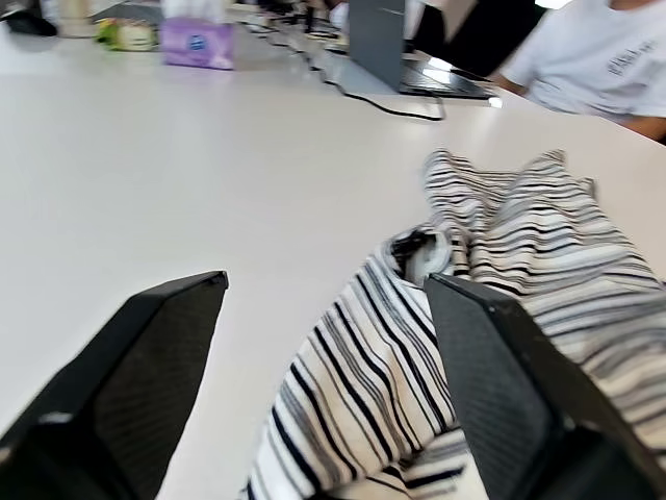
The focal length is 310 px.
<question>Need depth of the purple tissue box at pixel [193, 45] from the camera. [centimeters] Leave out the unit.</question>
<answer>54.4</answer>
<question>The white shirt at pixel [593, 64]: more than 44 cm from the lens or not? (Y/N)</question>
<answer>Y</answer>
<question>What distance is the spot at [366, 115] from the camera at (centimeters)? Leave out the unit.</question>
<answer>49.6</answer>
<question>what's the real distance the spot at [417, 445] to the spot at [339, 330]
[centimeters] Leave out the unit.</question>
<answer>7.0</answer>
